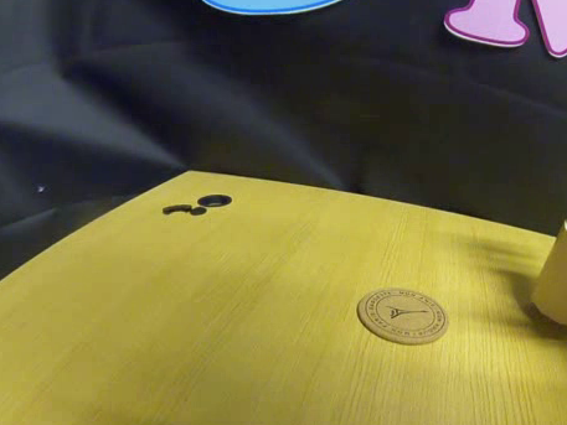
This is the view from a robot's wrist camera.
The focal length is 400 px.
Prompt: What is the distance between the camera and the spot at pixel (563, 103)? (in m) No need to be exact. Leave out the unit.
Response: 0.47

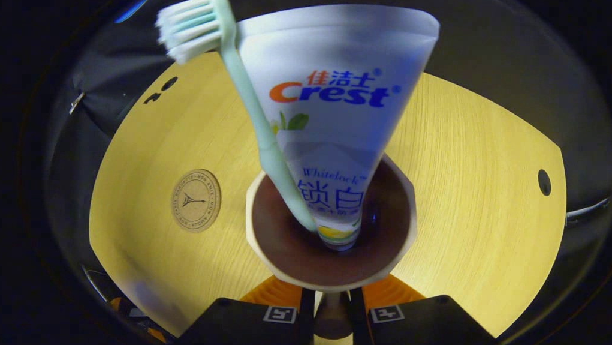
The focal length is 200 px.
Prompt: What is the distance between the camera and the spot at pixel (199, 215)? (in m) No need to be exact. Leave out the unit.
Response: 0.22

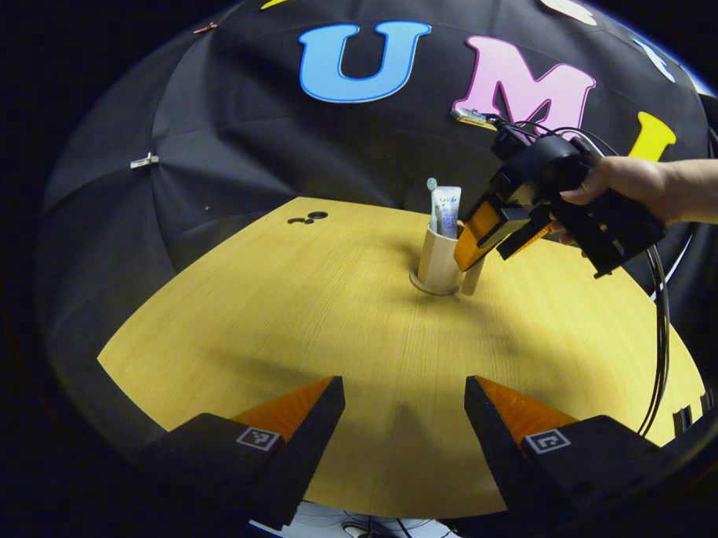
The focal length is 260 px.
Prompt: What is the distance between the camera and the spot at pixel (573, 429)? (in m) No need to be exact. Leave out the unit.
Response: 0.05

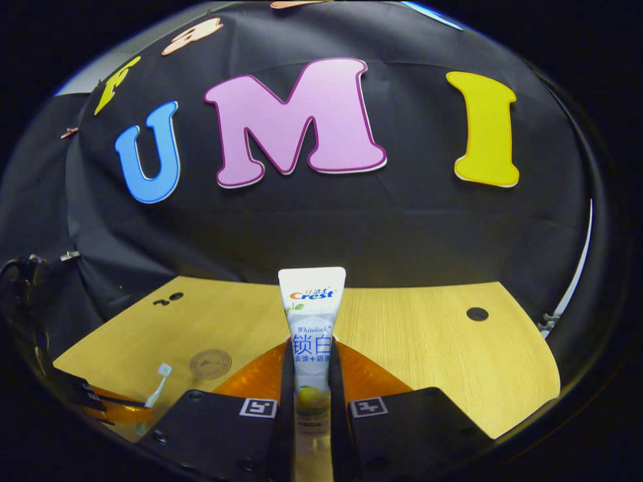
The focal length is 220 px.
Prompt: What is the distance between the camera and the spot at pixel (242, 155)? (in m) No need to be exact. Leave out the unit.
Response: 0.40

